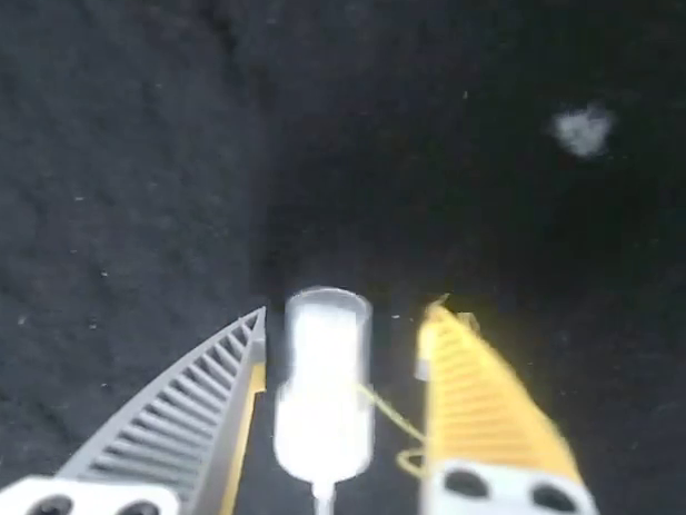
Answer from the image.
Does pixel [388, 397] or pixel [543, 156] sit farther from the camera?
=> pixel [388, 397]
